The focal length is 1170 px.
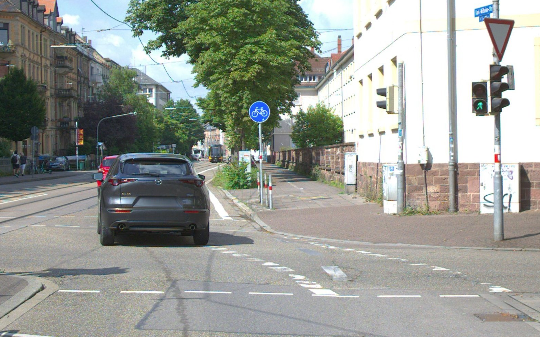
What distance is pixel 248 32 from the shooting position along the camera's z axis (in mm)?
53315

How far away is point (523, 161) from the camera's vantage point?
24.3m

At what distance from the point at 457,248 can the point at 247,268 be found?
18.2 feet

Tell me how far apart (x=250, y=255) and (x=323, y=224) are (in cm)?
789

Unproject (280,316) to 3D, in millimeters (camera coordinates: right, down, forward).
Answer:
(102, 1405, 11162)

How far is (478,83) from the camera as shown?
968 inches

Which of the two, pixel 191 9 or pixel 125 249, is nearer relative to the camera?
pixel 125 249

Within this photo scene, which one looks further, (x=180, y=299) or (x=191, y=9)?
(x=191, y=9)

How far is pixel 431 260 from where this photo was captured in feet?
55.7

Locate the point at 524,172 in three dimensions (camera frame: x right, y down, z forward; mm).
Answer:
(5196, 88, 23932)

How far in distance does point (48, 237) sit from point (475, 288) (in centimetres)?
952

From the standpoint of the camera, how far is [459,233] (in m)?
21.8

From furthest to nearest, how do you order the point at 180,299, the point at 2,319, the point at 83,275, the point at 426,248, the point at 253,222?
the point at 253,222
the point at 426,248
the point at 83,275
the point at 180,299
the point at 2,319

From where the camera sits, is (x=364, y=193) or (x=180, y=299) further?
(x=364, y=193)

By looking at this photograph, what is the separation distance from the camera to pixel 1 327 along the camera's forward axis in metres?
10.3

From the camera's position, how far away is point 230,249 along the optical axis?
18.6m

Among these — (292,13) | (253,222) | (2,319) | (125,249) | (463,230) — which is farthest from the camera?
(292,13)

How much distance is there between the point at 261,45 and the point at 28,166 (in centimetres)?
2952

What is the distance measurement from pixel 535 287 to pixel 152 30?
5052 cm

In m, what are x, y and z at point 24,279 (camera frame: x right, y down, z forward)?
(-2.85, 1.28, 13.57)

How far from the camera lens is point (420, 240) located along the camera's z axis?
21.2 metres

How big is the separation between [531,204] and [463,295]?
1153cm

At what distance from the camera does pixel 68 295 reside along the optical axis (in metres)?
12.7
